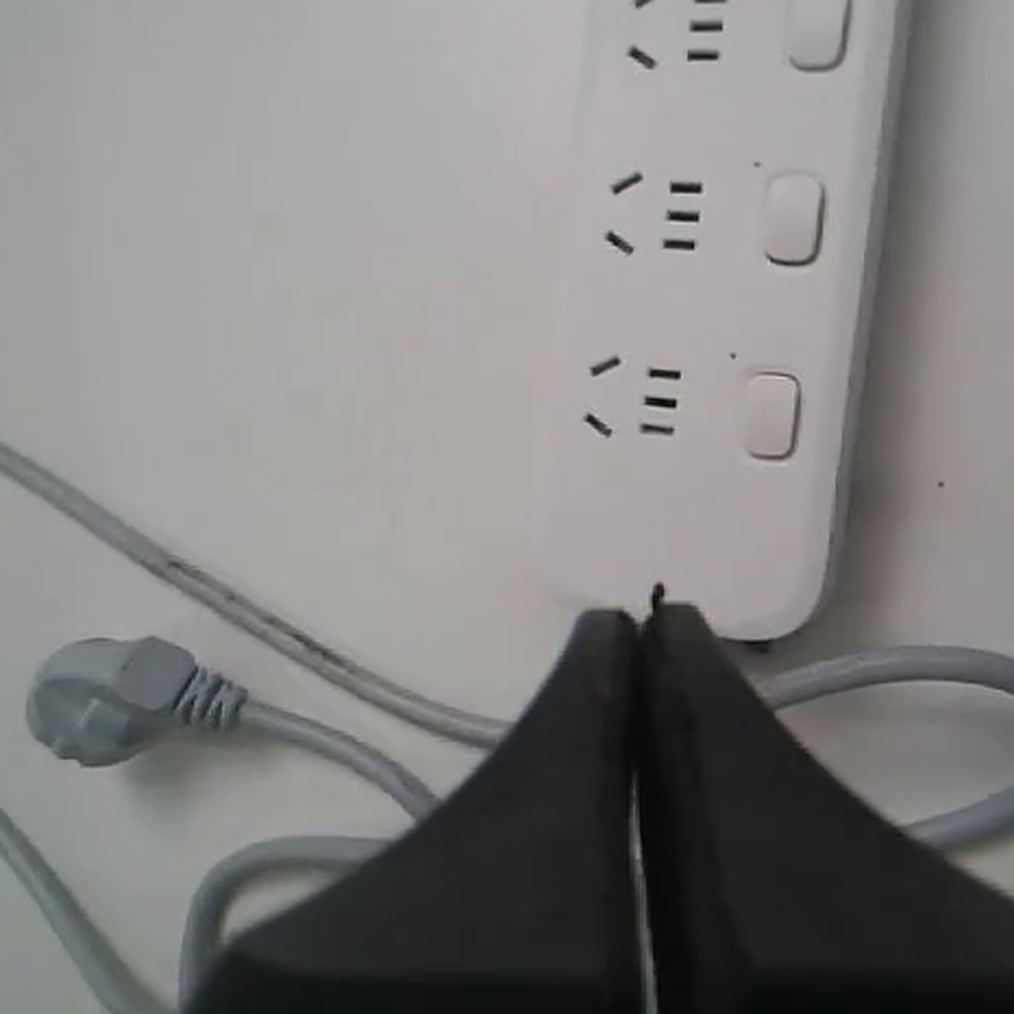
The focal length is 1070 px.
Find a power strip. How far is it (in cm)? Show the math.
Location: (701, 297)
Edge pixels: (562, 273), (871, 310)
Apparent size = sqrt((871 - 562)^2 + (310 - 273)^2) = 311 px
True size ≈ 6.9 cm
Distance = focal length * true size / apparent size = 1070 * 6.9 / 311 = 23.7 cm
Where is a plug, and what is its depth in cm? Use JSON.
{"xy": [103, 699], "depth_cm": 28.1}
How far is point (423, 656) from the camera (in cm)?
28.6
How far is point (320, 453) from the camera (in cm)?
29.8
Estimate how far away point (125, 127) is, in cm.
32.7
